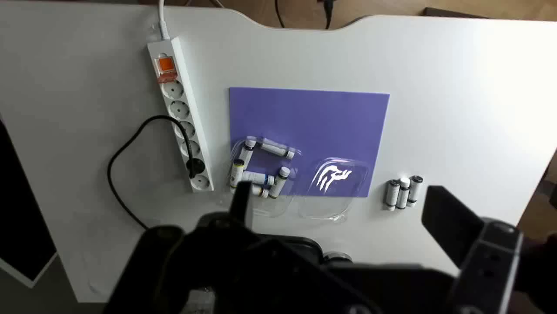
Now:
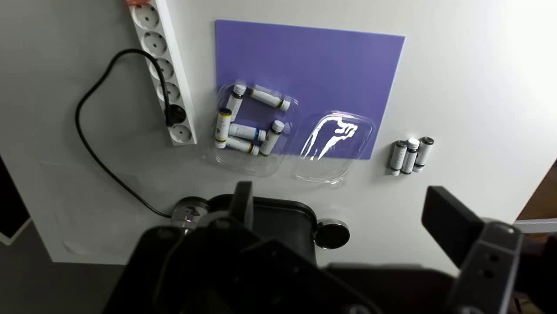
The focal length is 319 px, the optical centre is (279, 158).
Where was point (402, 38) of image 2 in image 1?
[387, 96]
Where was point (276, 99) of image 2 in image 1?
[282, 150]
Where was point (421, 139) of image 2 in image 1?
[411, 178]
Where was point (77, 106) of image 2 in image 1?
[109, 161]
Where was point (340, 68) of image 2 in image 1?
[336, 121]
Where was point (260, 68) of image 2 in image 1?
[267, 124]
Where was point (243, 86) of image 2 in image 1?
[253, 141]
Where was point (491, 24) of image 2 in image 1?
[461, 81]
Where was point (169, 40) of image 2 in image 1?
[191, 106]
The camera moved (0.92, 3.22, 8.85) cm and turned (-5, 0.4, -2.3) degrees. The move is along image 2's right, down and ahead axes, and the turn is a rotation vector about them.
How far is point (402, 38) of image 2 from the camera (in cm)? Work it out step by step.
In image 1: (387, 96)
Lens distortion: small
Without the rotation = (387, 96) rotated by (5, -0.4, 2.3) degrees = (390, 71)
Shift in y = 71 - 38 = 33 px
Pixels from centre = 71 - 158 = -87 px
Depth = (focal length × move down - pixels from centre × move ahead) / shift = (319 × 3.22 - (-87) × 8.85) / 33 = (1027.18 - (-769.95)) / 33 = 1797.13 / 33 = 54.5 cm
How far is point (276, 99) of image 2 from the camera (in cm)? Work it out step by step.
In image 1: (282, 150)
Lens distortion: small
Without the rotation = (282, 150) rotated by (5, -0.4, 2.3) degrees = (281, 122)
Shift in y = 122 - 99 = 23 px
Pixels from centre = 122 - 158 = -36 px
Depth = (focal length × move down - pixels from centre × move ahead) / shift = (319 × 3.22 - (-36) × 8.85) / 23 = (1027.18 - (-318.6)) / 23 = 1345.78 / 23 = 58.5 cm
